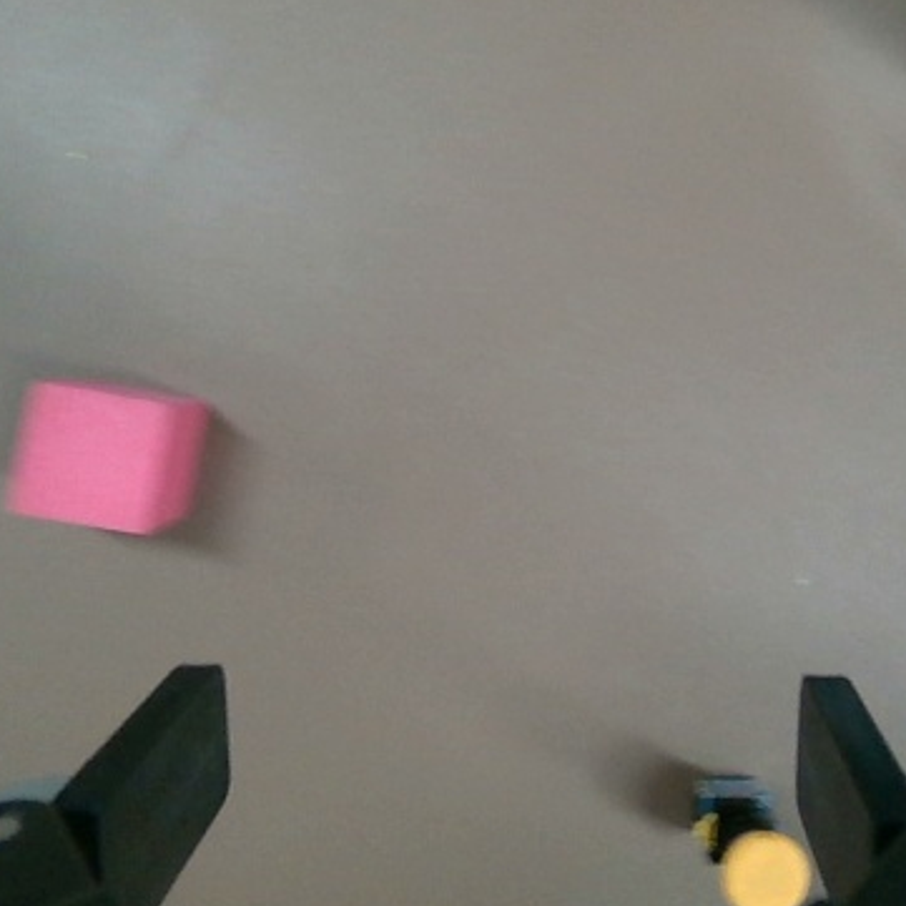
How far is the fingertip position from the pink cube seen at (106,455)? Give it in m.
~0.330 m
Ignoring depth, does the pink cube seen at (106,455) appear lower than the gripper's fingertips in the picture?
no
